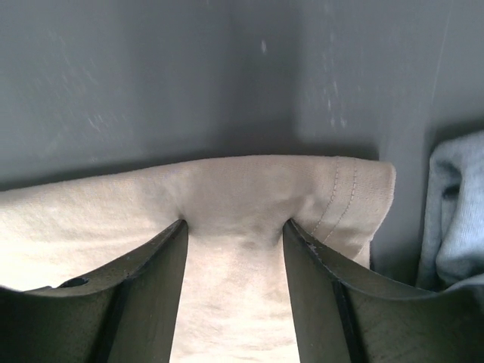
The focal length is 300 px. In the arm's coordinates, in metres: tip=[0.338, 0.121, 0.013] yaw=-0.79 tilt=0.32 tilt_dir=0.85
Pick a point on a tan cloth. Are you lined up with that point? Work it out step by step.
Tan cloth: pixel (63, 230)
Where the gripper would land: (234, 224)
Error right in the image ≈ -0.082 m
Error up in the image ≈ 0.001 m
Image right, in the arm's axes = (cos(yaw), sin(yaw)) = (cos(-0.79), sin(-0.79)) = (0.704, -0.710)
Image up, in the arm's axes = (-sin(yaw), cos(yaw)) = (0.710, 0.704)
Move = error right · image right + error up · image up = -0.082 · (0.704, -0.710) + 0.001 · (0.710, 0.704) = (-0.057, 0.059) m
Goal = tip + move = (0.338, 0.121) + (-0.057, 0.059) = (0.281, 0.180) m
Length of the move = √((-0.057)² + 0.059²) = 0.082 m
Lined up (within 0.02 m)? 0.082 ≥ 0.02, so no
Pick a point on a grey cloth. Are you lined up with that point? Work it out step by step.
Grey cloth: pixel (452, 245)
Where the gripper would land: (234, 224)
Error right in the image ≈ 0.098 m
Error up in the image ≈ 0.004 m
Image right, in the arm's axes = (cos(yaw), sin(yaw)) = (cos(-0.79), sin(-0.79)) = (0.704, -0.710)
Image up, in the arm's axes = (-sin(yaw), cos(yaw)) = (0.710, 0.704)
Move = error right · image right + error up · image up = 0.098 · (0.704, -0.710) + 0.004 · (0.710, 0.704) = (0.072, -0.067) m
Goal = tip + move = (0.338, 0.121) + (0.072, -0.067) = (0.410, 0.054) m
Length of the move = √(0.072² + (-0.067)²) = 0.098 m
Lined up (within 0.02 m)? 0.098 ≥ 0.02, so no
